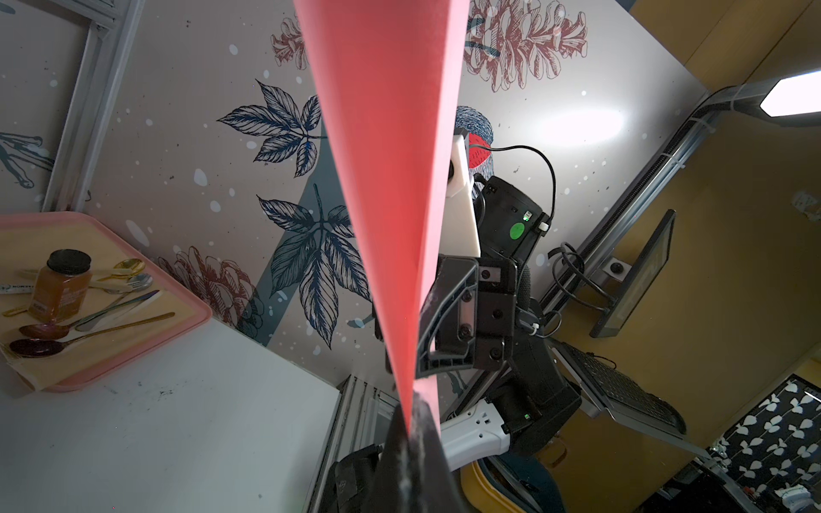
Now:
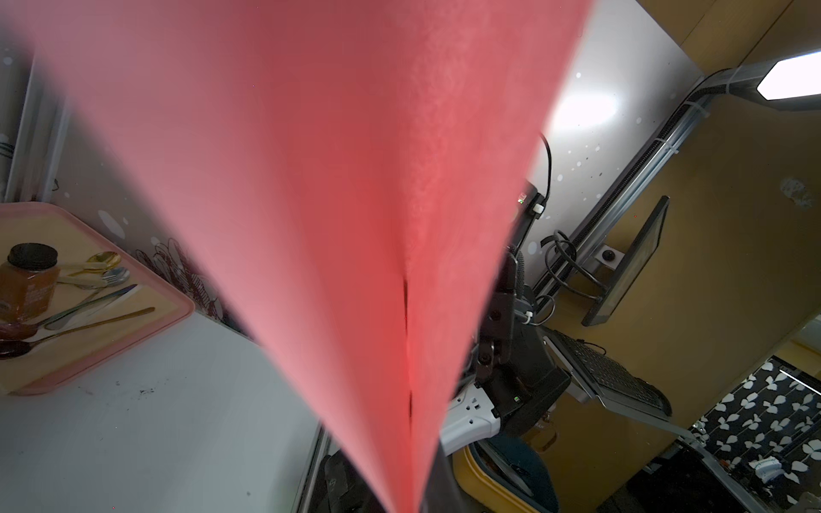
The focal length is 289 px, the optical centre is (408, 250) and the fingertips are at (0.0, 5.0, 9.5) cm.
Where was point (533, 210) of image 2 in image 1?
[539, 227]
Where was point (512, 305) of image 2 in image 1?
[515, 308]
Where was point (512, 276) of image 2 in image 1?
[516, 282]
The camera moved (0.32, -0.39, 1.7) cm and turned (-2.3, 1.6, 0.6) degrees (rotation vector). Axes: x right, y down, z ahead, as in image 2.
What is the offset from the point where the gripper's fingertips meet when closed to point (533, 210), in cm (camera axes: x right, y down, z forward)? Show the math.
Match in image 1: (539, 227)
Lens distortion: small
Corrected for the turn = (539, 227) rotated by (2.3, -1.6, -0.6) degrees = (530, 214)
Shift in y = 214 − 210 = 4 px, too small to triangulate
Estimated depth ≈ 23.8 cm
Right of the camera ≈ 10.3 cm
Down from the camera ≈ -3.1 cm
Offset = (right, down, depth) − fingertips = (10.3, -3.1, 23.8) − (0.0, 5.0, 9.5) = (10.3, -8.1, 14.3) cm
Between the fingers? no
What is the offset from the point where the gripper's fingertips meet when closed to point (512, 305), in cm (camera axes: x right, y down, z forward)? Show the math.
Match in image 1: (515, 308)
Lens distortion: small
Corrected for the turn = (515, 308) rotated by (2.3, -1.6, -0.6) degrees = (506, 294)
Shift in y = 294 − 305 = -11 px
Pixels from centre = 294 − 250 = 44 px
Depth = (focal length × move down − pixels from centre × move ahead) / shift = (289 × (-0.39) − 44 × 1.7) / (-11) = (-112.71 − 74.8) / (-11) = -187.51 / (-11) = 17.0 cm
Right of the camera ≈ 6.2 cm
Down from the camera ≈ 3.1 cm
Offset = (right, down, depth) − fingertips = (6.2, 3.1, 17.0) − (0.0, 5.0, 9.5) = (6.2, -1.9, 7.5) cm
Between the fingers? no
